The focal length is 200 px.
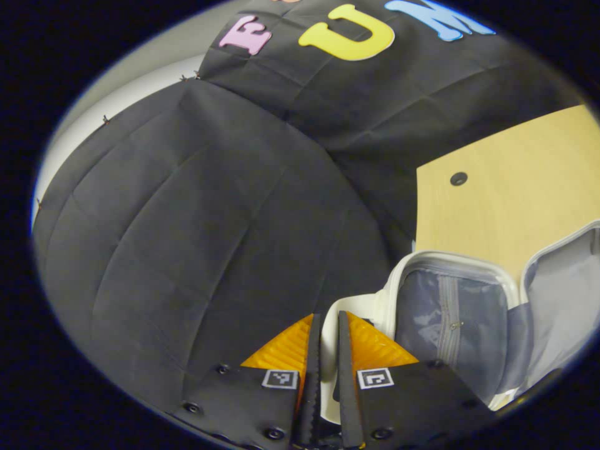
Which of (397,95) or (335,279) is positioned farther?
(335,279)

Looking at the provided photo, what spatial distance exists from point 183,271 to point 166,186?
0.39 meters

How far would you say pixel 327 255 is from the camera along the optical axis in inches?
39.16

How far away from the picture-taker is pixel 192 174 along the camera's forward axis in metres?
0.76

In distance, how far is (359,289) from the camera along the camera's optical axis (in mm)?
1029

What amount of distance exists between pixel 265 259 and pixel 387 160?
2.797 ft

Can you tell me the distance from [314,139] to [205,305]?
1117 mm

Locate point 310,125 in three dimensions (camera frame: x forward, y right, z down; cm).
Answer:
(102.9, 4.4, -65.6)

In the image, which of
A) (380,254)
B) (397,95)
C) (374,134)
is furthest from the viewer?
(380,254)

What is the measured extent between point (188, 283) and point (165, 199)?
0.38 metres

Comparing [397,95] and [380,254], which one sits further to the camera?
[380,254]

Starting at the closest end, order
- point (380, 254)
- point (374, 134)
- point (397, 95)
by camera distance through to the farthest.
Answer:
point (397, 95) < point (374, 134) < point (380, 254)

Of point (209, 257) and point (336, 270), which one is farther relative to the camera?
point (336, 270)

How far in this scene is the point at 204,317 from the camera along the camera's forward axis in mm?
616

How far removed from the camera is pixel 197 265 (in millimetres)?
676

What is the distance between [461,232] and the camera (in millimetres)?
371

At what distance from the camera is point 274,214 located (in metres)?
0.92

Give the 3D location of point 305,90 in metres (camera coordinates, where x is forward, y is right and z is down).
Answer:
(0.848, -0.004, -0.814)

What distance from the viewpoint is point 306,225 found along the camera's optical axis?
0.99 meters

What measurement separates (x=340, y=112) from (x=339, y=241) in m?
0.79

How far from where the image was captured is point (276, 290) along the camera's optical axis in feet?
2.66

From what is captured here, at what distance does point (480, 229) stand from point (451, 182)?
9.10 inches

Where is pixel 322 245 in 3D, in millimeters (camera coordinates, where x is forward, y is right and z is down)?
(1003, 111, 117)
